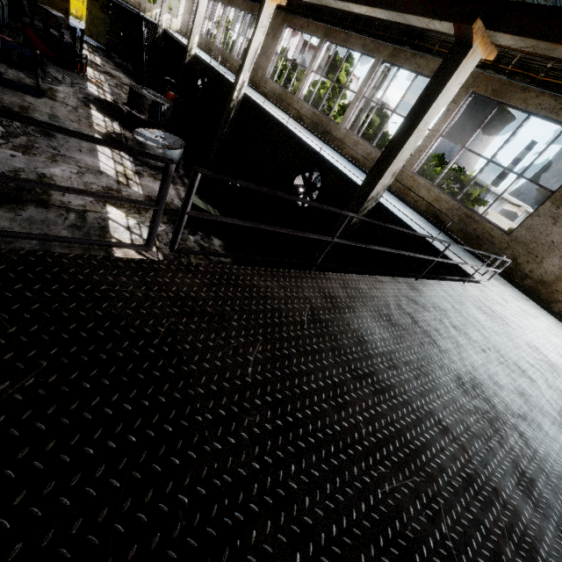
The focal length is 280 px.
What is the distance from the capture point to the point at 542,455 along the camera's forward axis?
2.19 metres

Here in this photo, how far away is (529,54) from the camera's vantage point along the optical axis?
731 cm

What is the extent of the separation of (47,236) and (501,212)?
5685 cm

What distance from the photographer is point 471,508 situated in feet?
4.95

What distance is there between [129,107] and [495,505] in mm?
18049

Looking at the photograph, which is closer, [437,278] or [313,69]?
[437,278]

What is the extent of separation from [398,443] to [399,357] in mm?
809

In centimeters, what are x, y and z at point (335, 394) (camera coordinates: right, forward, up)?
(32, 167, -67)

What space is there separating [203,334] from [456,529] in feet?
5.22

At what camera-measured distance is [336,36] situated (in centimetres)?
1255

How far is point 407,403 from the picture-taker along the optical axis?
1.91 m

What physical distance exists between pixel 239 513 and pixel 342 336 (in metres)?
1.35

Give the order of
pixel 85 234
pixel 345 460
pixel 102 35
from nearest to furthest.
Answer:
pixel 345 460, pixel 85 234, pixel 102 35

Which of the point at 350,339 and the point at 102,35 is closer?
the point at 350,339

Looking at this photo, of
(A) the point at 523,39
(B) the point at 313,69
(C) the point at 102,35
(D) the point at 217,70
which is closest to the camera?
(A) the point at 523,39

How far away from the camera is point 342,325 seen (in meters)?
2.26

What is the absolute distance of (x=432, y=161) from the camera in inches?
934

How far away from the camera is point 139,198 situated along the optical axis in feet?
32.4

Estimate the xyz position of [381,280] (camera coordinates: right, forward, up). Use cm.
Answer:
(121, 339, 1)

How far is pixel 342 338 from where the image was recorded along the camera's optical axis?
212 cm

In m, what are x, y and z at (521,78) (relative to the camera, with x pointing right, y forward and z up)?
(6.34, 7.41, 5.34)

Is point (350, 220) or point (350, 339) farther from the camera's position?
point (350, 220)

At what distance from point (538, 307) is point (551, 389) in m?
4.78
